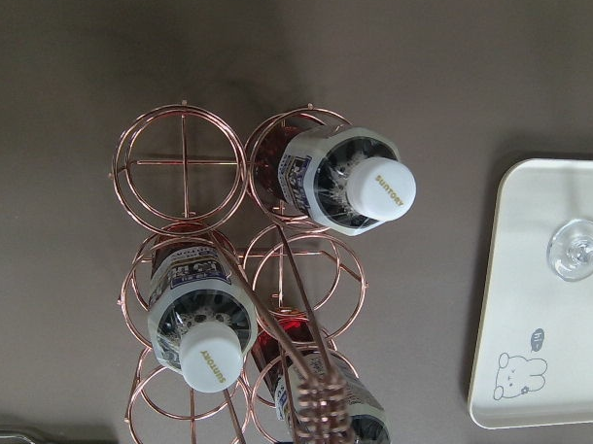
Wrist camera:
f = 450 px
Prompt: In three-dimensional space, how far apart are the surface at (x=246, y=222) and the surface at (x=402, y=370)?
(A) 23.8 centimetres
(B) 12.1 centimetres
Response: (A)

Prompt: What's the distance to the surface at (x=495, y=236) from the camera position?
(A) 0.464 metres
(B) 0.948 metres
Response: (A)

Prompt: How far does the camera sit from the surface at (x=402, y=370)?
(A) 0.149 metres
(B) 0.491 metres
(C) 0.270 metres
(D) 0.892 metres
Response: (B)

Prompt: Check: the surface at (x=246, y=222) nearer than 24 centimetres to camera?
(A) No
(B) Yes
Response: (A)

